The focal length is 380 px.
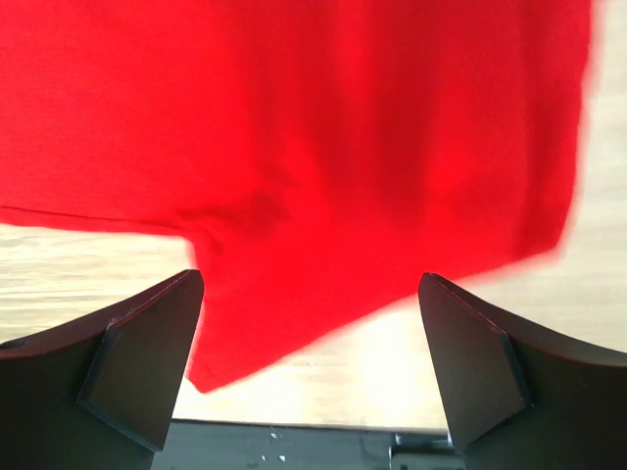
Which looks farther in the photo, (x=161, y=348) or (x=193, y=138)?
(x=193, y=138)

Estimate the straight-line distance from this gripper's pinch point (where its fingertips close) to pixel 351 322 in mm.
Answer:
113

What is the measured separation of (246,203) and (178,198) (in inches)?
1.71

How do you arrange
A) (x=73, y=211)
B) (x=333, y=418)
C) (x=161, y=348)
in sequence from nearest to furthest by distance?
(x=161, y=348) → (x=73, y=211) → (x=333, y=418)

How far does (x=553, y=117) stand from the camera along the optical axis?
179mm

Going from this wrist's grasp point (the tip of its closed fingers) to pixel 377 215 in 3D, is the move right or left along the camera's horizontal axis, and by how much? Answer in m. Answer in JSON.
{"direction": "right", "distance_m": 0.038}

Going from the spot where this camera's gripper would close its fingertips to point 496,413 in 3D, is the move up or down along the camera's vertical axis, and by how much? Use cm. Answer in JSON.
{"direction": "down", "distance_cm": 2.3}

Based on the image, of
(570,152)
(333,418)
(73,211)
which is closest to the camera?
(570,152)

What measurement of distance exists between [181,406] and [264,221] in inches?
7.70

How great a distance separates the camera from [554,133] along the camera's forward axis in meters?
0.182

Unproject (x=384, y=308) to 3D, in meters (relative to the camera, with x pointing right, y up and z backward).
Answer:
(0.044, -0.047, -0.243)

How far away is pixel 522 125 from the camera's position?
18.3 centimetres

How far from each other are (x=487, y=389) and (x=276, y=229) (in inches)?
6.29

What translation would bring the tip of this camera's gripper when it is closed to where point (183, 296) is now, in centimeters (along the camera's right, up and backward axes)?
(-4.2, -0.3, 1.9)

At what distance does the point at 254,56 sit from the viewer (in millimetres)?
191

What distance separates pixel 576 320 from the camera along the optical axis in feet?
0.726

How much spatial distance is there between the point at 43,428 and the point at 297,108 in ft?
0.558

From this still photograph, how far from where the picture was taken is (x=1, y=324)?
321 millimetres

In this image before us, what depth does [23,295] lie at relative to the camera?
0.985 ft

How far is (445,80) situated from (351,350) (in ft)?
0.578

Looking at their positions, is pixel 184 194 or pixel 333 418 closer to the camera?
pixel 184 194

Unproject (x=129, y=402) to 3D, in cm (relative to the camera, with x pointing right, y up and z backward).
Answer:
(-4.5, -4.1, -9.3)

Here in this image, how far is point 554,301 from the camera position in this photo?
21.9 centimetres

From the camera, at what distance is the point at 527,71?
0.173 metres

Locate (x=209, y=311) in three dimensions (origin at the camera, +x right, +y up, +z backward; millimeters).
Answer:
(-73, -53, -265)

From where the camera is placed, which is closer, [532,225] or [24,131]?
[532,225]
